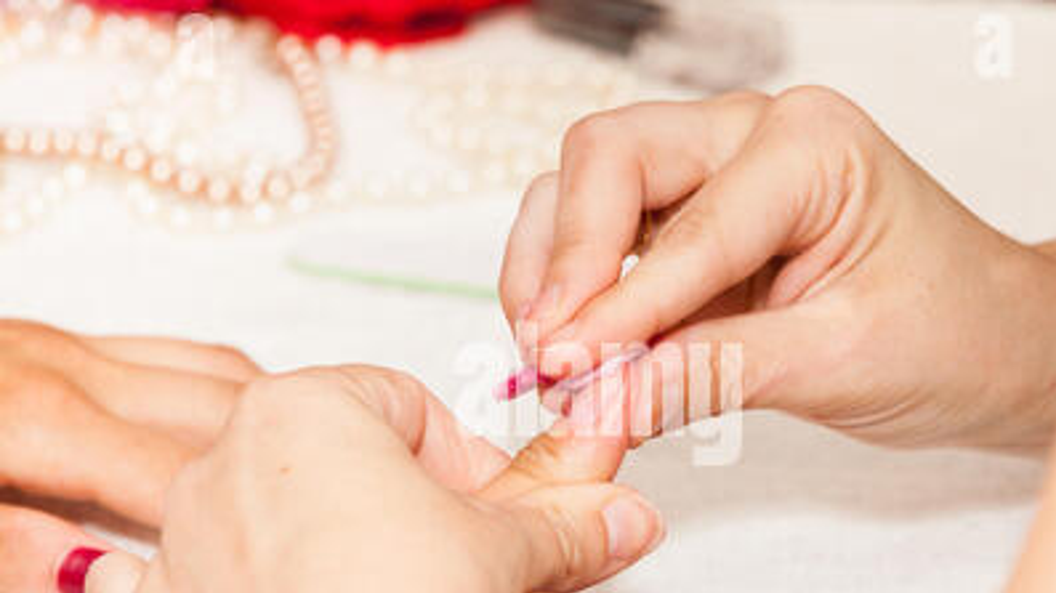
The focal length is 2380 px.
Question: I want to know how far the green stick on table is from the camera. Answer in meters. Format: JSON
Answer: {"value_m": 0.679}

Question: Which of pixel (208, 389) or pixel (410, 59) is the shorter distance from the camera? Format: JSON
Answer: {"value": "pixel (208, 389)"}

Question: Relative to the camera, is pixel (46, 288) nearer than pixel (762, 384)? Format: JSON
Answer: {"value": false}

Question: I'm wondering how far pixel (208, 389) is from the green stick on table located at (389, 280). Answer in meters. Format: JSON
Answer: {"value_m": 0.074}

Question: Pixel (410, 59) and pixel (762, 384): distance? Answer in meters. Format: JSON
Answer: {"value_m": 0.256}

